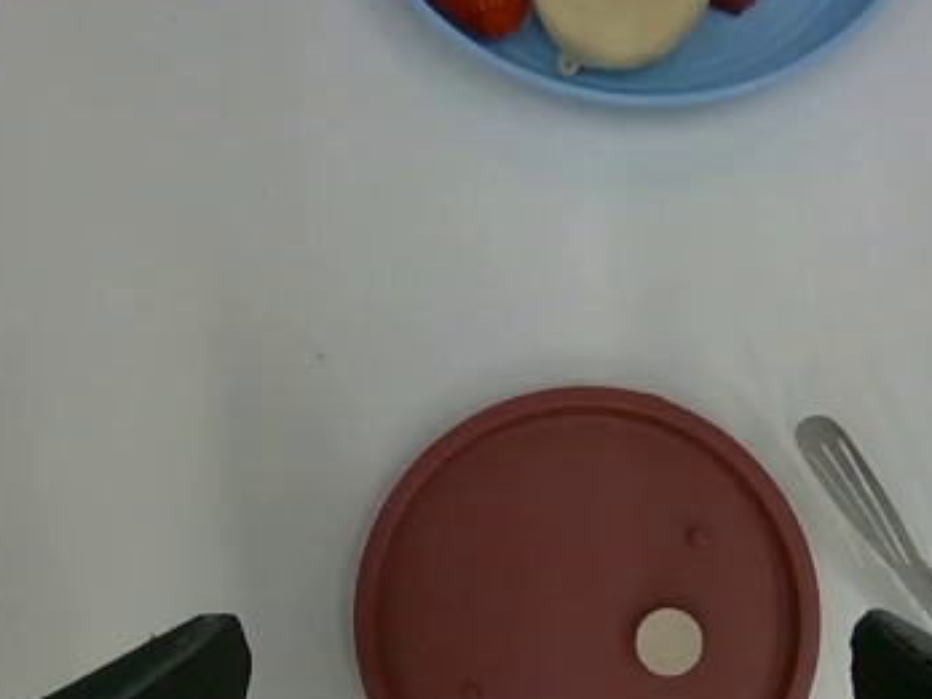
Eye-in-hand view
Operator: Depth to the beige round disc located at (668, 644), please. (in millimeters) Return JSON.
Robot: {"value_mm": 326}
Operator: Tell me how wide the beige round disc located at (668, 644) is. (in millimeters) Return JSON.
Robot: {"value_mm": 21}
